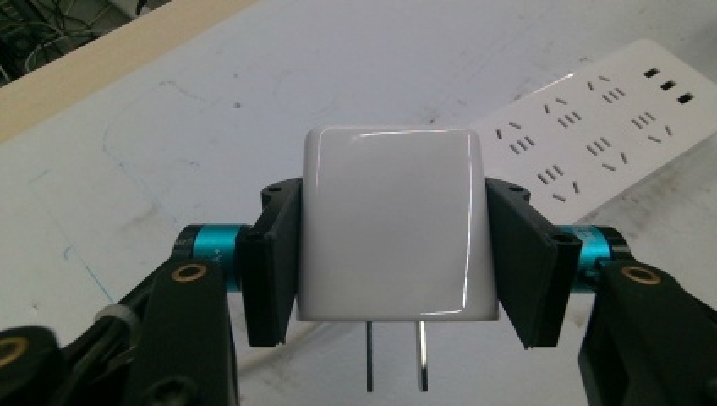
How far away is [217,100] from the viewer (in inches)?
11.29

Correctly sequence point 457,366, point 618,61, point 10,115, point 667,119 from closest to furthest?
point 457,366 < point 667,119 < point 618,61 < point 10,115

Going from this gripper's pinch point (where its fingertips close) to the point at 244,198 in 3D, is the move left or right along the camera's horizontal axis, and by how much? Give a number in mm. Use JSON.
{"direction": "left", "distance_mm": 86}

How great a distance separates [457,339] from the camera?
205 mm

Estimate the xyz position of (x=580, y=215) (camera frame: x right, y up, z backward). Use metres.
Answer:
(0.127, -0.007, -0.209)

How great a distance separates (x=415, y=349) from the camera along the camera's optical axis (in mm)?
202

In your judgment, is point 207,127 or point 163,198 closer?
point 163,198

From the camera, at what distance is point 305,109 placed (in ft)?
0.928

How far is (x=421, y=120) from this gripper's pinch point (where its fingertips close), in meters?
0.182

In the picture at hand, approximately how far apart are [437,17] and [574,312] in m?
0.268

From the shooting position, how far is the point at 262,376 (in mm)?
195

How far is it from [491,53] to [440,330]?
23.6 cm

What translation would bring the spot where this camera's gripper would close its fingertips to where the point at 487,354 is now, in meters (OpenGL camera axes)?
(0.061, -0.076, -0.087)

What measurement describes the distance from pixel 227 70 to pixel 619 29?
34.7cm

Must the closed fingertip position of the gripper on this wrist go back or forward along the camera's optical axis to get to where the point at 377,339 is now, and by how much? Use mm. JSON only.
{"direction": "forward", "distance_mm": 91}

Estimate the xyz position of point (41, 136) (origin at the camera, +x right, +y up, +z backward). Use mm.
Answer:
(-235, 50, -270)

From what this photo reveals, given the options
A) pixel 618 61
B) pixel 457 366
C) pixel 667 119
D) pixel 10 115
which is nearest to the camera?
pixel 457 366

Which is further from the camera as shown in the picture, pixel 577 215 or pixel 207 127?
pixel 207 127

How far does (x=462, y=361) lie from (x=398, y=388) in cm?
3.8

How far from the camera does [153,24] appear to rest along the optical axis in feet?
1.156

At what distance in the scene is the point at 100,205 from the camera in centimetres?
24.3

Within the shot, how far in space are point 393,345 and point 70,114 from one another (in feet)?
0.961

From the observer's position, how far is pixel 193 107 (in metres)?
0.284

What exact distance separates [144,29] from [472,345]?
1.289 ft

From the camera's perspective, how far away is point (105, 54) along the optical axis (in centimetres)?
33.5

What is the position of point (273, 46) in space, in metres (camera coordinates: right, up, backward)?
(-0.074, 0.135, -0.316)

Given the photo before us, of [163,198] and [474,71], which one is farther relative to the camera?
[474,71]
